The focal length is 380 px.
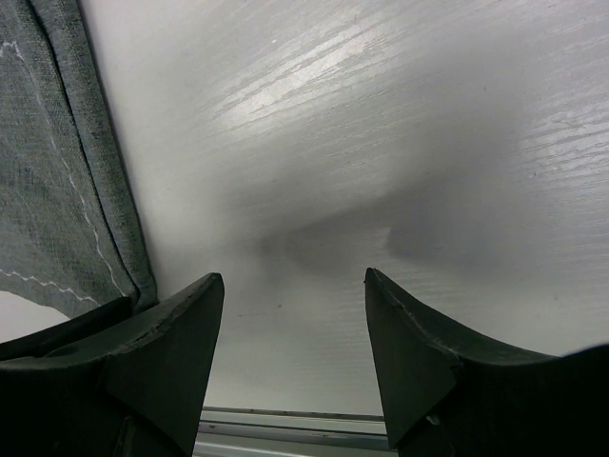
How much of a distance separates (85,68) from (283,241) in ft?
0.420

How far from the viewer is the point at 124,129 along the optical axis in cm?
19.0

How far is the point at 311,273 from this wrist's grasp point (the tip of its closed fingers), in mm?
36

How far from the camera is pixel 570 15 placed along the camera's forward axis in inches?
4.20

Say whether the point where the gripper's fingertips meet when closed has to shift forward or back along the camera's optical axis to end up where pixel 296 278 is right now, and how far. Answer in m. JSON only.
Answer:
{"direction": "forward", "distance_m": 0.041}

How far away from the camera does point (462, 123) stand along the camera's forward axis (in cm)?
12.9

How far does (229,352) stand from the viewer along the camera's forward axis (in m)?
0.239

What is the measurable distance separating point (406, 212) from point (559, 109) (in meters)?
0.061

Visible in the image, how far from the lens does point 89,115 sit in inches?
7.61

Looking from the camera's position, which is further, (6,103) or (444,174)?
(6,103)

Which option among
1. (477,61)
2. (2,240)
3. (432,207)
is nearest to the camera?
(477,61)

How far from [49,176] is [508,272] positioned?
25.4cm

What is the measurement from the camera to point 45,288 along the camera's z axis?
11.29 inches

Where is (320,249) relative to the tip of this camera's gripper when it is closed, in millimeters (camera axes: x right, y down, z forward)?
(12, -10, 27)

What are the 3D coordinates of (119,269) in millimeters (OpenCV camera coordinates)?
(-118, 24, 237)

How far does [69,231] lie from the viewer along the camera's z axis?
241 mm

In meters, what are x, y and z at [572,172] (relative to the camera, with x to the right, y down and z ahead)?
(0.088, -0.019, 0.123)

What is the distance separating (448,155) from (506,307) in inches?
2.66

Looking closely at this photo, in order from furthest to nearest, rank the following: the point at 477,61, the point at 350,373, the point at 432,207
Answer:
the point at 350,373 > the point at 432,207 > the point at 477,61

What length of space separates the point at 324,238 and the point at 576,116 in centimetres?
10.2

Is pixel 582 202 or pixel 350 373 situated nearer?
pixel 582 202

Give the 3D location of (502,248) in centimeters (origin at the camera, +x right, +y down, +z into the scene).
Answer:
(7.5, 0.7, 14.3)

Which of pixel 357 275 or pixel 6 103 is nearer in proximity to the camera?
pixel 357 275

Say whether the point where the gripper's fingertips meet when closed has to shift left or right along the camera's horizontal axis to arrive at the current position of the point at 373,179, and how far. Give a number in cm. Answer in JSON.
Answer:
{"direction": "right", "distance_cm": 3.2}

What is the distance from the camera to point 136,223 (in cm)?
21.6

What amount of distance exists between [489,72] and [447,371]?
0.100m

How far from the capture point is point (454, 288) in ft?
0.517
